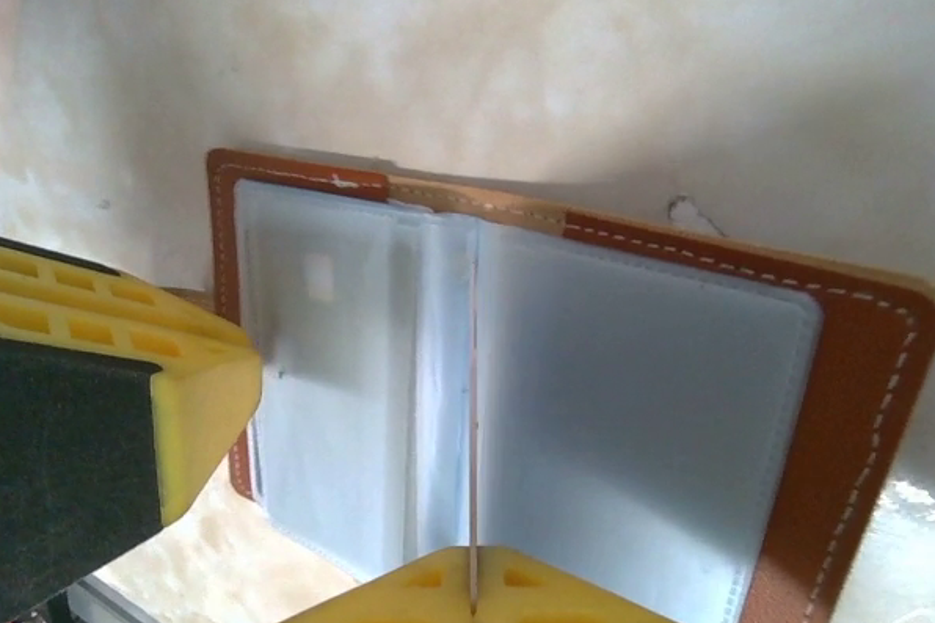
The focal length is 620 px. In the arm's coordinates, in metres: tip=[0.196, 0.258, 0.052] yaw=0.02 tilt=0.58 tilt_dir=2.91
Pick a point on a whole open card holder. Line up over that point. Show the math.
Whole open card holder: at (873, 435)
Going straight down, the gripper lands at: (579, 469)
Error right in the picture ≈ 0.047 m
Error up in the picture ≈ 0.019 m
Picture right, in the arm's axes = (cos(yaw), sin(yaw)) = (cos(0.02), sin(0.02)) = (1.000, 0.020)
Picture up, in the arm's axes = (-sin(yaw), cos(yaw)) = (-0.020, 1.000)
Move = error right * picture right + error up * picture up = 0.047 * (1.000, 0.020) + 0.019 * (-0.020, 1.000) = (0.047, 0.020) m
New position = tip + move = (0.196, 0.258) + (0.047, 0.020) = (0.243, 0.278) m
Length of the move = sqrt(0.047^2 + 0.020^2) = 0.051 m
Already lined up (within 0.02 m)? 0.051 >= 0.02, so no
